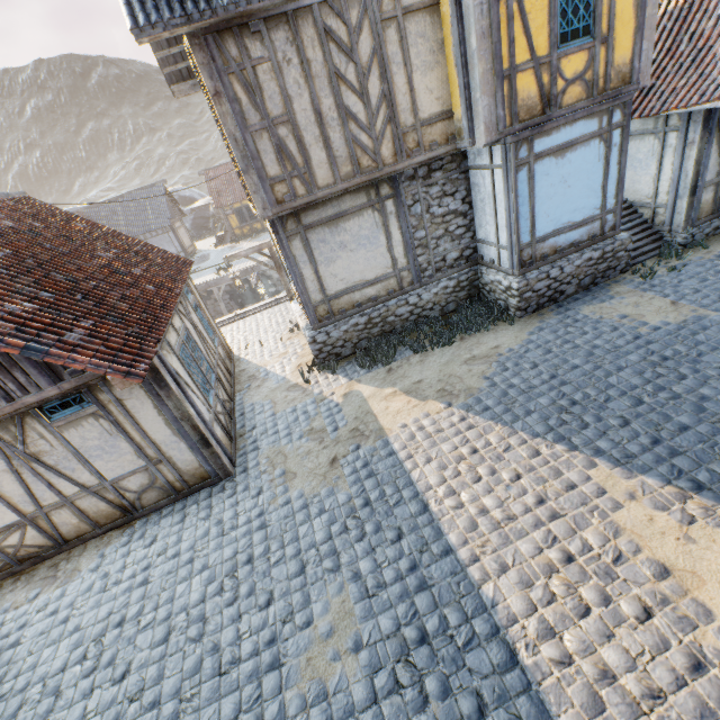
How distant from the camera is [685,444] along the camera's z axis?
16.8 feet

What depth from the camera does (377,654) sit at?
4121 mm

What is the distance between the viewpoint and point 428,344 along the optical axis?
9195 millimetres

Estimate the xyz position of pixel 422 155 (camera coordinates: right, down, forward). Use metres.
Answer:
(1.34, -4.38, 7.72)

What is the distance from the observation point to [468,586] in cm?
443

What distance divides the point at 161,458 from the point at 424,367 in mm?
5700

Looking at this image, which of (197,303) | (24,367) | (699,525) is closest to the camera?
(699,525)

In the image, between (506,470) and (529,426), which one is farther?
(529,426)

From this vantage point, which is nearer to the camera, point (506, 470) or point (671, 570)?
point (671, 570)

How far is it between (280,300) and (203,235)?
3045 cm

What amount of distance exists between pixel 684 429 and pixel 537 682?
414 cm

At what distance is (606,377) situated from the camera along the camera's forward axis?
6598mm

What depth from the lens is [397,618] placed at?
14.3ft

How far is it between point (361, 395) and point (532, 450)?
3.73 metres

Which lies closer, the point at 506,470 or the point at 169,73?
the point at 506,470

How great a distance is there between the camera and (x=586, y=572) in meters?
4.21

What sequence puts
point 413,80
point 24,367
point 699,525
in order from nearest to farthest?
point 699,525
point 24,367
point 413,80

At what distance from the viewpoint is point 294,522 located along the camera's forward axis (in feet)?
19.4

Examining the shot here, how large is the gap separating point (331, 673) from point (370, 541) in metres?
1.56

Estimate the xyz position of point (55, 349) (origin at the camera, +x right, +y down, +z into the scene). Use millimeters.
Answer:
(-3913, -137, 4629)

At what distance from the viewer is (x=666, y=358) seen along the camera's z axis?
6.57m

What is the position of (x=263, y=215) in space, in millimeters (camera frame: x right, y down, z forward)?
(-1968, -2958, 7367)

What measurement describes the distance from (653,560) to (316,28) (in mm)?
9338
